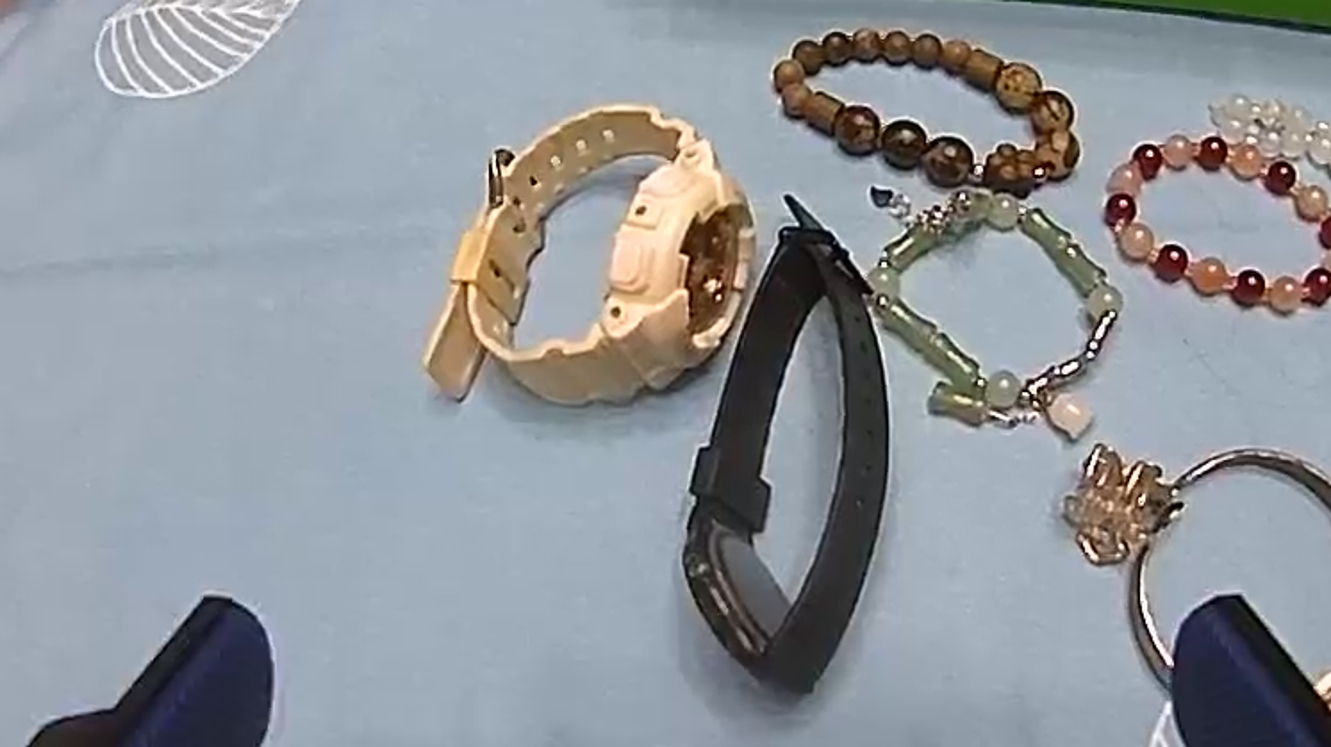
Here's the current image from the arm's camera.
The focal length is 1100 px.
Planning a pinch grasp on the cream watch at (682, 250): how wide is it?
65 mm
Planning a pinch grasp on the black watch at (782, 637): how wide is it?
36 mm
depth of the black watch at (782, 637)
185 mm
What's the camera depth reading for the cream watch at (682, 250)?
217 mm
